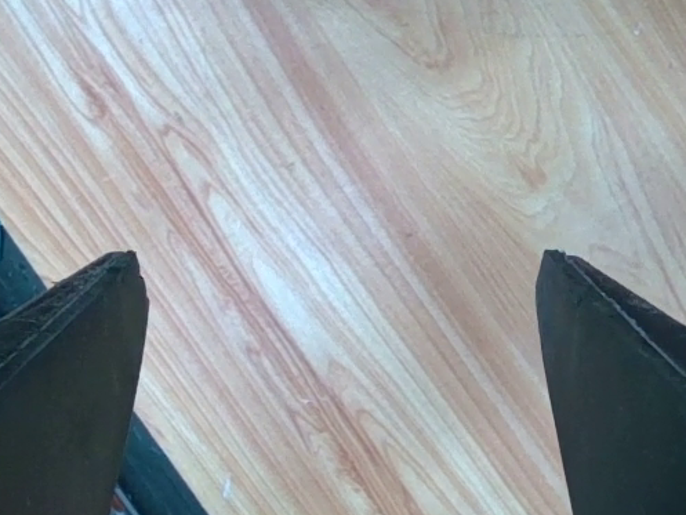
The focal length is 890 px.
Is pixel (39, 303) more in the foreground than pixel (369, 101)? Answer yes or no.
yes
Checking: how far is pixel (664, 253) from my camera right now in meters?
~0.291 metres
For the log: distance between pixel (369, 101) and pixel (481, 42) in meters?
~0.041 metres
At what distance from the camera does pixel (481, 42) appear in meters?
~0.280 metres
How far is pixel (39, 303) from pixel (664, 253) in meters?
~0.224 metres
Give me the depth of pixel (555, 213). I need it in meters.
~0.293 metres
